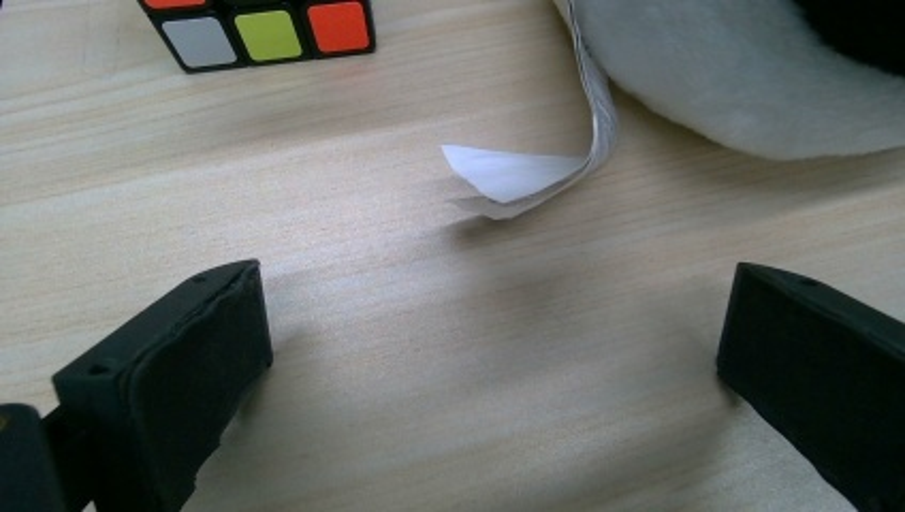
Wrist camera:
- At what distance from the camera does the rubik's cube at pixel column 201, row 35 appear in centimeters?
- 12.2 cm
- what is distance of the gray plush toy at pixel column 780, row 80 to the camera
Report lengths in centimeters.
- 7.7 cm
